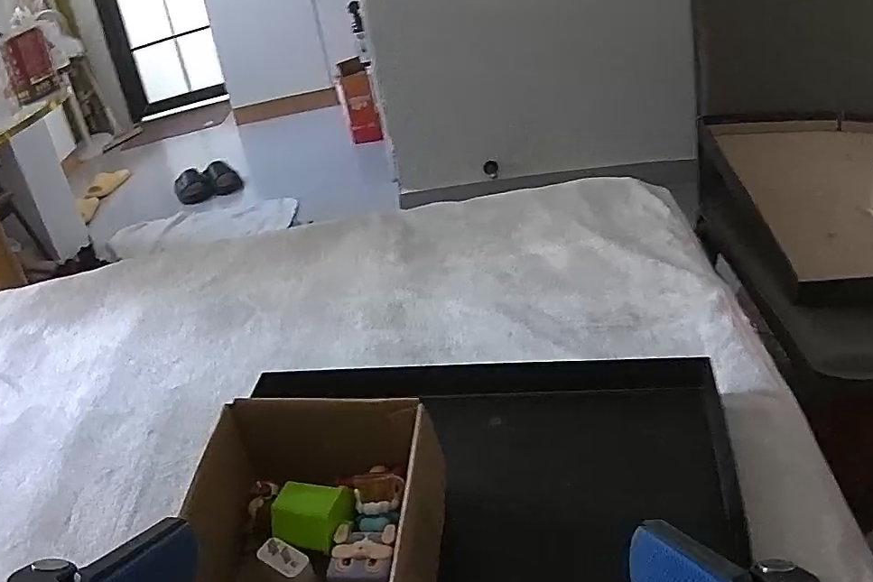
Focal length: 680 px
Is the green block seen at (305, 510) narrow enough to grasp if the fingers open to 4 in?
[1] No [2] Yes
2
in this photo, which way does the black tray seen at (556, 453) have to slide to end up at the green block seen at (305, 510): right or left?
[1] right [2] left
2
